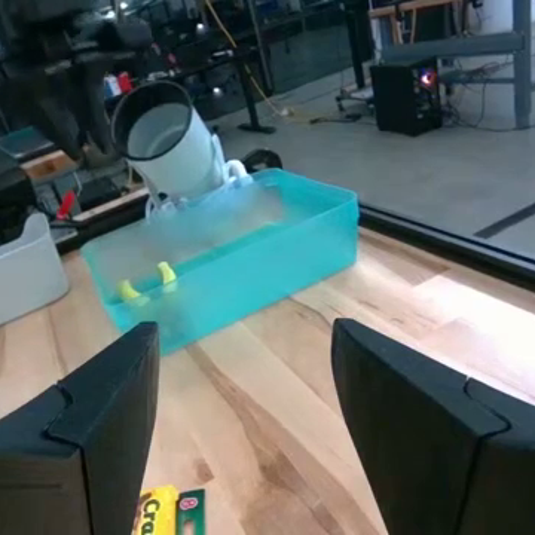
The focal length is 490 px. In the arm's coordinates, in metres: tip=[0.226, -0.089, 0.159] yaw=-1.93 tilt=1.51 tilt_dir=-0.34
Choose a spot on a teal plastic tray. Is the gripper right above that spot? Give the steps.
Teal plastic tray: pixel (245, 268)
Going straight down, the gripper lands: below the picture
Offset right in the picture ≈ -0.014 m
Offset up in the picture ≈ 0.292 m
Picture right, in the arm's axes = (cos(yaw), sin(yaw)) = (cos(-1.93), sin(-1.93)) = (-0.352, -0.936)
Picture up, in the arm's axes = (-sin(yaw), cos(yaw)) = (0.936, -0.352)
Move = offset right · picture right + offset up · picture up = -0.014 · (-0.352, -0.936) + 0.292 · (0.936, -0.352) = (0.278, -0.090) m
Goal = tip + move = (0.226, -0.089) + (0.278, -0.090) = (0.504, -0.179) m
Distance to move = √(0.278² + (-0.090)²) = 0.292 m
Lined up (within 0.02 m)? 0.292 ≥ 0.02, so no
